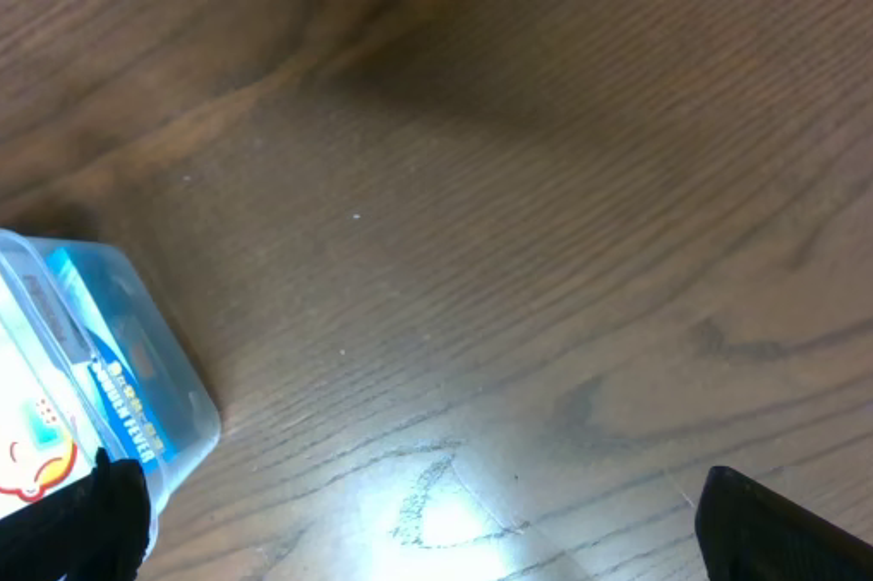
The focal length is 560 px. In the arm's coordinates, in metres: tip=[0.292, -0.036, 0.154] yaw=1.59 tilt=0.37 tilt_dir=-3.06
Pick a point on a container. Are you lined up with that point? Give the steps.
Container: pixel (36, 374)
Going straight down, the gripper lands at: (431, 358)
Gap right in the image ≈ -0.140 m
Gap up in the image ≈ 0.003 m
Image right, in the arm's axes = (cos(yaw), sin(yaw)) = (cos(1.59), sin(1.59)) = (-0.019, 1.000)
Image up, in the arm's axes = (-sin(yaw), cos(yaw)) = (-1.000, -0.019)
Move = gap right × image right + gap up × image up = -0.140 × (-0.019, 1.000) + 0.003 × (-1.000, -0.019) = (0.000, -0.140) m
Goal = tip + move = (0.292, -0.036) + (0.000, -0.140) = (0.292, -0.176) m
Distance to move = √(0.000² + (-0.140)²) = 0.140 m
Lined up (within 0.02 m)? 0.140 ≥ 0.02, so no
